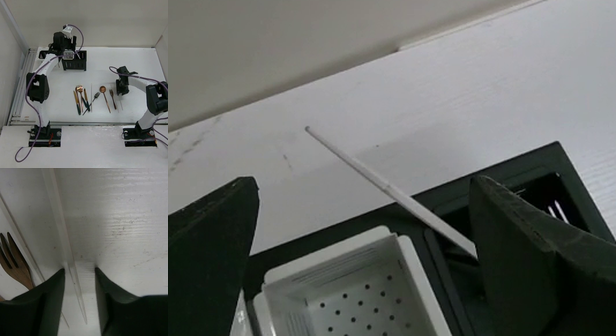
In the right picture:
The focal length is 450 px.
Relative to the camera, the surface at [428, 41] sits at a depth of 0.43 m.
The white caddy at [351, 333] sits 0.33 m from the camera.
The straight-line distance between the black caddy at [548, 183] and the white caddy at [351, 333] is 0.17 m.
A string stretched from the surface at [548, 145] to the surface at [414, 48] would measure 0.21 m.
